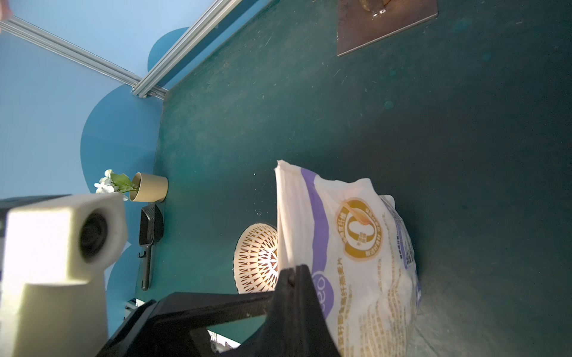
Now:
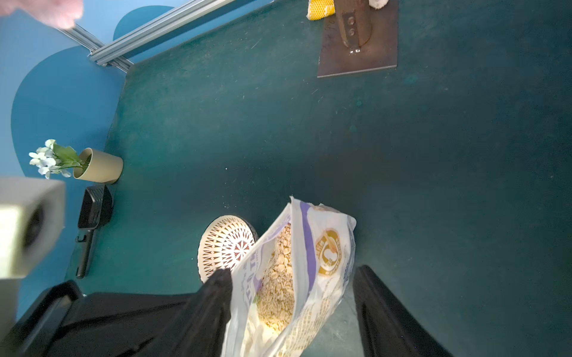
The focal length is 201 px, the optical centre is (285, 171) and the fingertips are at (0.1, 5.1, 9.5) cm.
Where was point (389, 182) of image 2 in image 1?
[448, 163]
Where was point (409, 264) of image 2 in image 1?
[495, 269]
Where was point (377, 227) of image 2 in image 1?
[439, 222]
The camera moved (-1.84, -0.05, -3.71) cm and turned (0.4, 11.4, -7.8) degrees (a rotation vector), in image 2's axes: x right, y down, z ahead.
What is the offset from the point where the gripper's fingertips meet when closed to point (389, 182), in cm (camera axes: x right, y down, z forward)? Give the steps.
Same point in image 1: (448, 163)
Lens distortion: small
Corrected for the turn = (448, 163) rotated by (-0.4, -11.4, 7.8) degrees = (390, 182)
Parallax in x = 390 - 389 = 1 px, too small to triangulate
Estimated depth ≈ 30.4 cm
Right of the camera = (x - centre x) · depth / focal length = (389 - 285) · 30.4 / 201 = 15.7 cm
Down from the camera = (y - centre y) · depth / focal length = (182 - 171) · 30.4 / 201 = 1.7 cm
Offset = (right, down, depth) - fingertips = (15.7, 1.7, 30.4) - (0.1, 5.1, 9.5) = (15.6, -3.4, 20.9) cm
Between the fingers? no
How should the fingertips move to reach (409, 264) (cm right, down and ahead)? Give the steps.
Same point in image 1: (495, 269)
Lens distortion: small, but non-square pixels can throw off triangulation
Estimated depth ≈ 26.8 cm
Right of the camera ≈ 16.5 cm
Down from the camera ≈ 11.7 cm
Offset = (right, down, depth) - fingertips = (16.5, 11.7, 26.8) - (0.1, 5.1, 9.5) = (16.4, 6.6, 17.3) cm
Between the fingers? no
